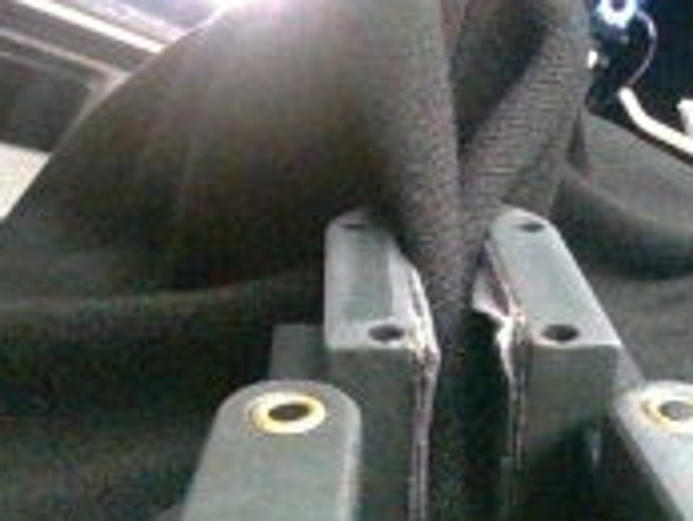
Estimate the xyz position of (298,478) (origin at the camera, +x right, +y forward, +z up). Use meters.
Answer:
(-0.004, 0.067, -0.017)

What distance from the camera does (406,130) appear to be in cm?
10.2

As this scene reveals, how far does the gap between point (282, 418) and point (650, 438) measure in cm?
3.1

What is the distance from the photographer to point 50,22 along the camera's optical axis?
1142 mm

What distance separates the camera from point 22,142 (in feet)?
6.60

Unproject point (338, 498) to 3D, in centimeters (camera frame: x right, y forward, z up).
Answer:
(-0.1, 6.5, -1.8)

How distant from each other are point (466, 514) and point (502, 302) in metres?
0.02

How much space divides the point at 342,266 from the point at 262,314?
3.1 cm

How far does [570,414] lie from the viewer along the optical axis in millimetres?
82

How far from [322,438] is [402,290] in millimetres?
23

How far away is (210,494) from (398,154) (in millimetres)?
50

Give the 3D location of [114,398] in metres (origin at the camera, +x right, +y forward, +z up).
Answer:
(-0.033, 0.124, -0.020)

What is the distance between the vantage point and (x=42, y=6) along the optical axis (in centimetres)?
115.3

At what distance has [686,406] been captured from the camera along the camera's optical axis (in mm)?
74

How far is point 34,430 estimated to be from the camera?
12.2cm

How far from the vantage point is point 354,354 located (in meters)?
0.08

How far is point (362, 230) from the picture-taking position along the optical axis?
0.11 m
